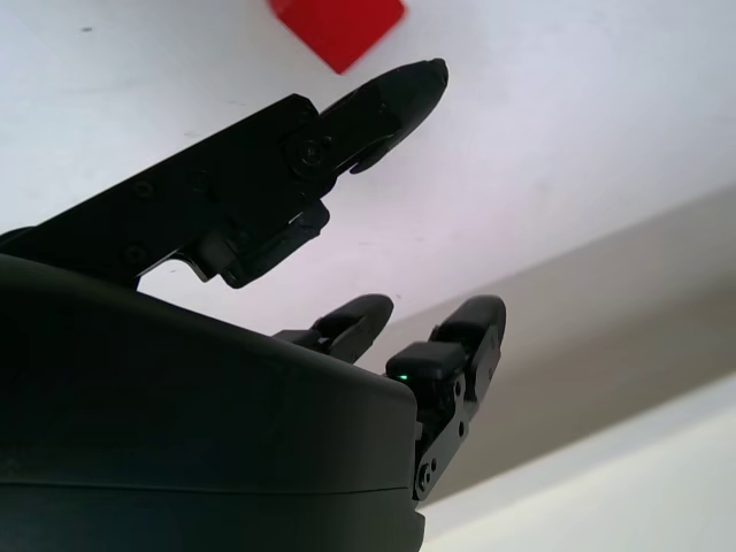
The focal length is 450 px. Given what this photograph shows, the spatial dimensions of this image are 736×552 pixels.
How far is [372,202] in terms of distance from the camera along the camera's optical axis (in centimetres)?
42.7

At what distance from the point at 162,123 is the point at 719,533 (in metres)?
0.995

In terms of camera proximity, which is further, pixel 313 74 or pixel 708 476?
pixel 708 476

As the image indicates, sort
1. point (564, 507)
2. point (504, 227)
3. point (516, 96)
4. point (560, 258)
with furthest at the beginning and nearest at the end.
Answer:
1. point (564, 507)
2. point (560, 258)
3. point (504, 227)
4. point (516, 96)

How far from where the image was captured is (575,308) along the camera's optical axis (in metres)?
0.877

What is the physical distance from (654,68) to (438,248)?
0.277 m

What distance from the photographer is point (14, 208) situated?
0.296m

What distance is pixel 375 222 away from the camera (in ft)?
1.503

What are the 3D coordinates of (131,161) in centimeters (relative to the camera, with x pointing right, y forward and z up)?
(-16.2, 29.5, 7.6)

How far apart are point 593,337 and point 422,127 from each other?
27.44 inches

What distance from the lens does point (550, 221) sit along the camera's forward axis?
23.31 inches

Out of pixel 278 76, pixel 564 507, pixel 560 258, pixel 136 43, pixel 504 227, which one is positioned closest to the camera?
pixel 136 43

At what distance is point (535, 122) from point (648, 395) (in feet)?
2.187

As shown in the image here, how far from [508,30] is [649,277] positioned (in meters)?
0.728

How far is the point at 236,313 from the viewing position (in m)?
0.518

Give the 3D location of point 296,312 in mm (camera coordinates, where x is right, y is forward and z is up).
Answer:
(-101, 562, -44)

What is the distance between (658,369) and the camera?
33.52 inches

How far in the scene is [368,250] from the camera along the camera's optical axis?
49.8 centimetres

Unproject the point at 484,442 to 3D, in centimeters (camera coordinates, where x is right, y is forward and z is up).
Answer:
(20.1, 85.0, -31.1)

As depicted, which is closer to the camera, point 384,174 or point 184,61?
point 184,61

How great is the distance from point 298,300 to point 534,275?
0.393 meters

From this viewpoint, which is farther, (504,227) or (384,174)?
(504,227)

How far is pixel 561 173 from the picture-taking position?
50.2 cm
